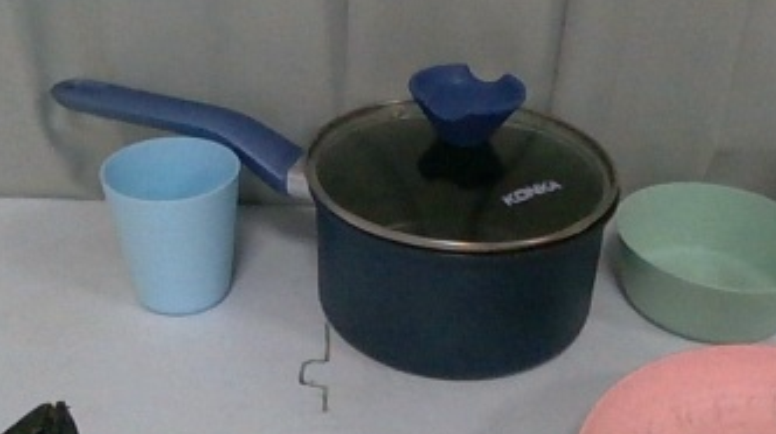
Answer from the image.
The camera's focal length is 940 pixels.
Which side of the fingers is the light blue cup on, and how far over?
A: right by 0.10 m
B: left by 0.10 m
B: left by 0.10 m
